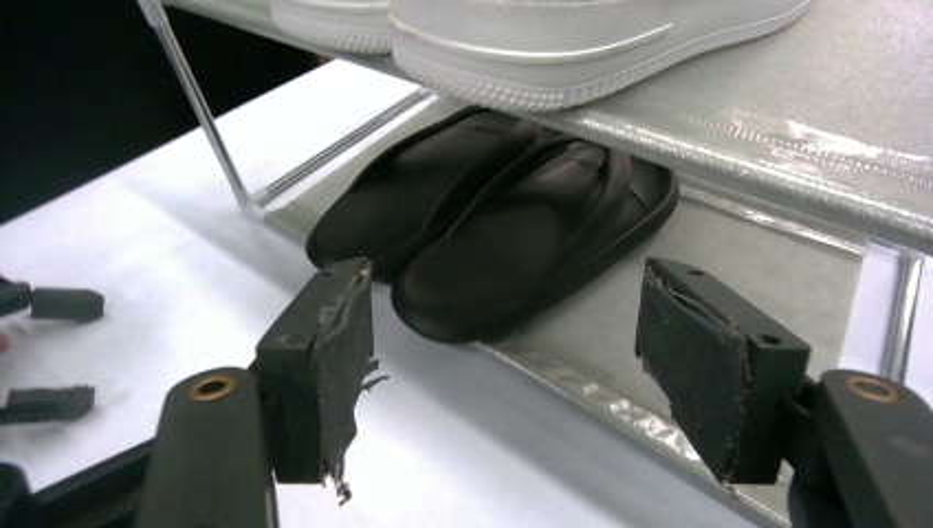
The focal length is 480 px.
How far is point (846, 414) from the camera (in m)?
0.060
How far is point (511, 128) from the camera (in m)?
0.408
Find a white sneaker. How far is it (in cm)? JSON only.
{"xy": [527, 56], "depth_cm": 14.0}
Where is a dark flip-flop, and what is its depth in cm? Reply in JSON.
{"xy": [555, 207], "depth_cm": 36.9}
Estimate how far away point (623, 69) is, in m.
0.163
